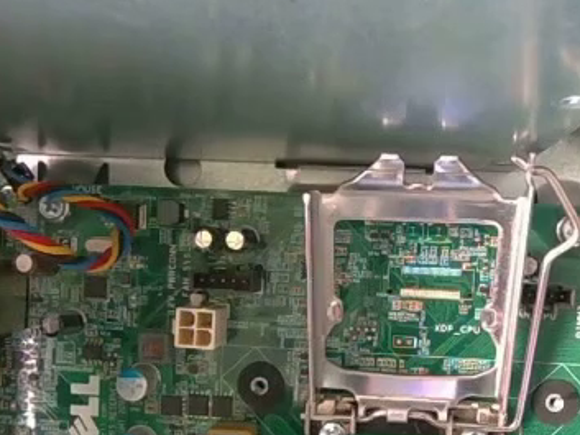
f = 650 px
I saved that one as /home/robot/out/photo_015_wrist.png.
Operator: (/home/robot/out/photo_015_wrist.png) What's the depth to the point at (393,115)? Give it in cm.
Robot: 10.9
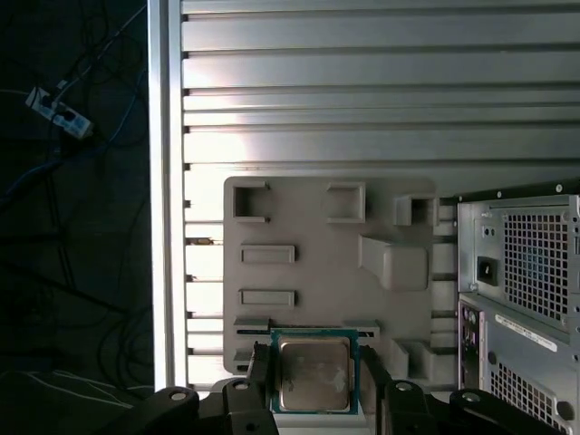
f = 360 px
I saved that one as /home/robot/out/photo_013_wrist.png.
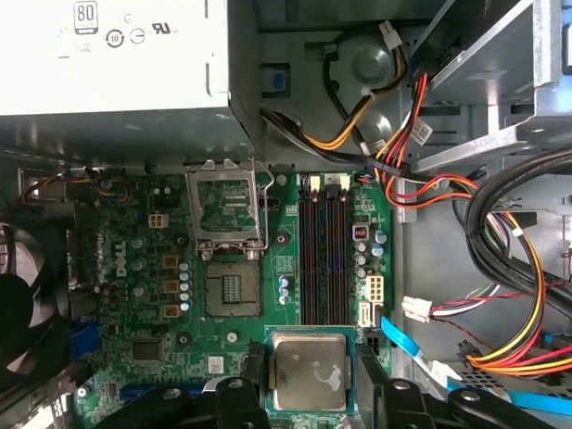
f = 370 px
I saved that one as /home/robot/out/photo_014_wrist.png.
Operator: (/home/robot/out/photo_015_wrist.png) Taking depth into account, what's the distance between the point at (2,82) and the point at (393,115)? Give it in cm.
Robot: 6.1
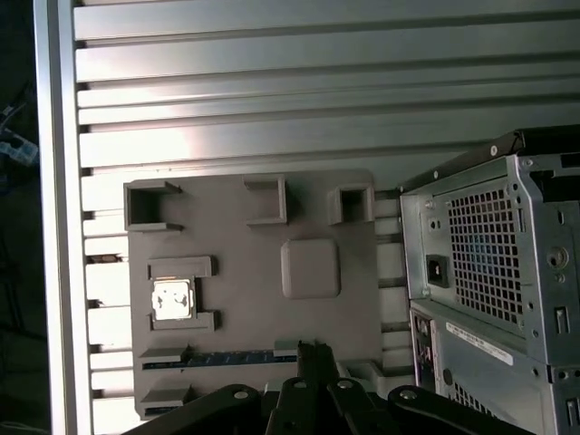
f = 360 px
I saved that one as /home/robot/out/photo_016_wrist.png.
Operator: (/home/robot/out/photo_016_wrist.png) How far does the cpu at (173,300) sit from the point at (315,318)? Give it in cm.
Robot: 12.3
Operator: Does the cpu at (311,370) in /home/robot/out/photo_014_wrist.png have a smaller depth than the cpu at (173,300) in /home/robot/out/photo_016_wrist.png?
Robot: yes
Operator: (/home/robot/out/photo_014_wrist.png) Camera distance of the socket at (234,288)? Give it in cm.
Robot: 27.2
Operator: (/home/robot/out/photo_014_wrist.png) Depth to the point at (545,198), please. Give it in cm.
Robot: 22.5
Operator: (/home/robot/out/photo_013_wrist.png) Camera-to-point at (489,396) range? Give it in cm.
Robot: 10.6
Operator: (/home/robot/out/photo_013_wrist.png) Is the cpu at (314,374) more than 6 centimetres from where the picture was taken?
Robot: yes
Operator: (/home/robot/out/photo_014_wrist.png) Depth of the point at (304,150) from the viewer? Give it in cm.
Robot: 28.0
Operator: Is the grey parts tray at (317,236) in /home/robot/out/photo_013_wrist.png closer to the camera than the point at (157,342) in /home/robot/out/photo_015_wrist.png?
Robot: no
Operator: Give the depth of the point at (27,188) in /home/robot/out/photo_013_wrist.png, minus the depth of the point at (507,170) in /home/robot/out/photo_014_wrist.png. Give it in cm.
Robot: 94.3
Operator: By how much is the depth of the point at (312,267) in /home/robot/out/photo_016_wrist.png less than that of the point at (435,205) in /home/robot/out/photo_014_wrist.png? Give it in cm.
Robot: 10.7
